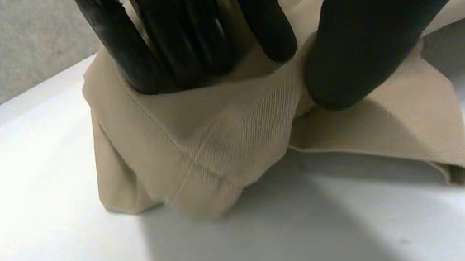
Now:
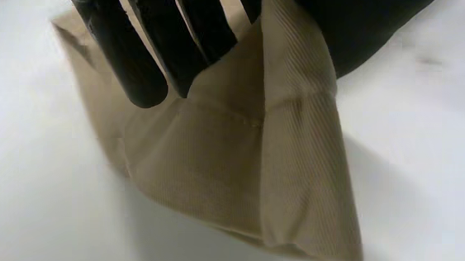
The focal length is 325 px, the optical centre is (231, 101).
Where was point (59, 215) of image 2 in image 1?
out of view
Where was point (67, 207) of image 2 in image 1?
out of view
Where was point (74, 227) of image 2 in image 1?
out of view
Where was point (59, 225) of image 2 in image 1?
out of view
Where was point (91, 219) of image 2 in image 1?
out of view
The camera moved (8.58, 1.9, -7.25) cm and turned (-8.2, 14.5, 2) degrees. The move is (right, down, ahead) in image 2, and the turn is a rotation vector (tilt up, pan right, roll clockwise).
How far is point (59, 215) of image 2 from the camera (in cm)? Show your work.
Same point in image 1: out of view, so can't triangulate
Estimated depth ≈ 28.0 cm
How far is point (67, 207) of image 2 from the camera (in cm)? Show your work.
Same point in image 1: out of view, so can't triangulate
Estimated depth ≈ 28.4 cm
